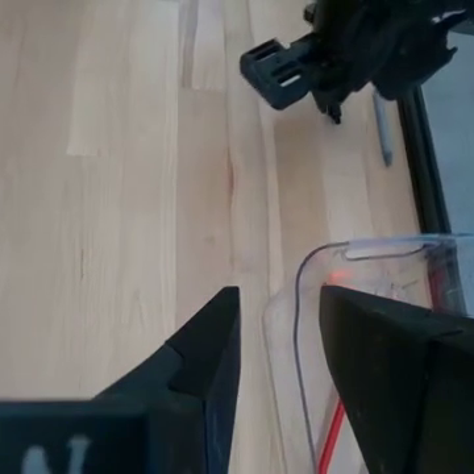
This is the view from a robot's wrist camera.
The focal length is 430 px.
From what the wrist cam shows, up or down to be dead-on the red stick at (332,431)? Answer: Needs to go down.
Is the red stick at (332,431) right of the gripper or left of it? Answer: Confirmed: right.
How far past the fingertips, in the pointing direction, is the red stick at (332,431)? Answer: I'd say 17.2cm.
